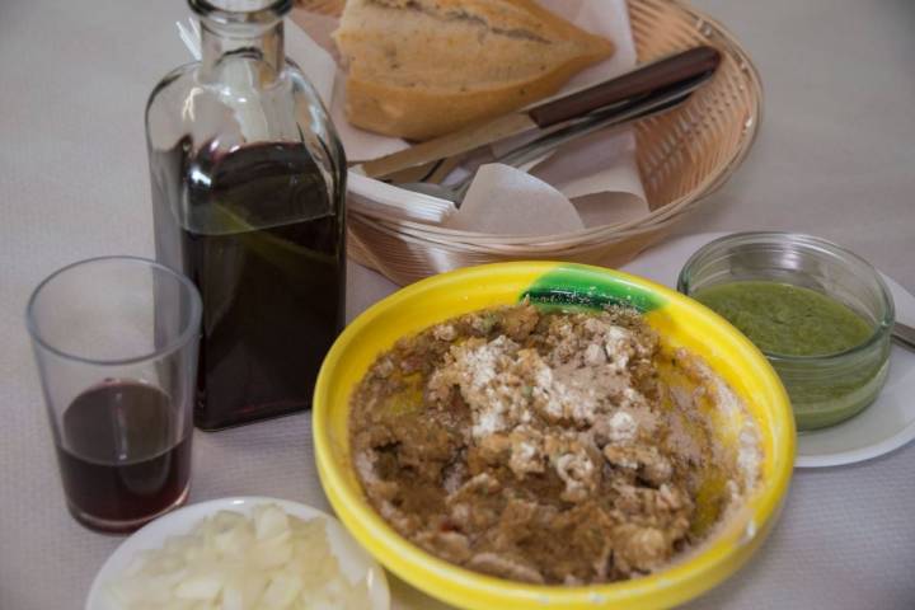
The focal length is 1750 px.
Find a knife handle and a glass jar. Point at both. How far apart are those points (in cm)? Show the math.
Knife handle: pixel (628, 87), depth ≈ 75.2 cm
Glass jar: pixel (822, 276), depth ≈ 69.9 cm
Gap in the image plane ≈ 11.0 cm
Depth gap = 75.2 − 69.9 = 5.3 cm
Total distance = √(gap in the image plane² + depth gap²) = √(11.0² + 5.3²) = 12.2 cm
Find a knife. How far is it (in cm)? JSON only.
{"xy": [554, 109], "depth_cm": 74.9}
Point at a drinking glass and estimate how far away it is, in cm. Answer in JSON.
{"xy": [117, 384], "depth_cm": 58.8}
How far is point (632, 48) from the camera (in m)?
0.794
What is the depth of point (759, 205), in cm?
77.6
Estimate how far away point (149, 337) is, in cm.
62.2
